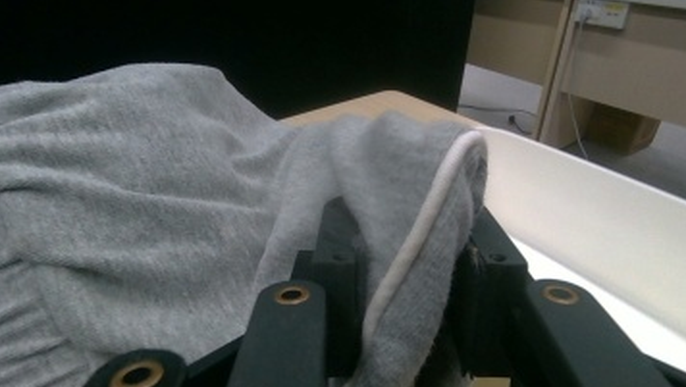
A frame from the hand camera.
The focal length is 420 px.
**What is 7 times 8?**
It's 56

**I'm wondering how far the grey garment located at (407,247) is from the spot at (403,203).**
1.4 cm

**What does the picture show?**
A dark robotic gripper grasping grey fabric with a pale edge, next to a white container.

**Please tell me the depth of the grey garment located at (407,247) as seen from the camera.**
8.7 cm

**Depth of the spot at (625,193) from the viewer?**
31.3 cm

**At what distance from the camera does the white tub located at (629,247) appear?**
31.8 cm

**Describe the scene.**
A dark gripper with brass-coloured fittings is holding a piece of grey fabric with a pale trim along one edge. To the right is a white container with a raised rim, and a light wooden surface shows behind the fabric. In the background there is a large black area, along with light-coloured furniture, a power outlet and cables.

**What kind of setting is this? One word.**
Indoors

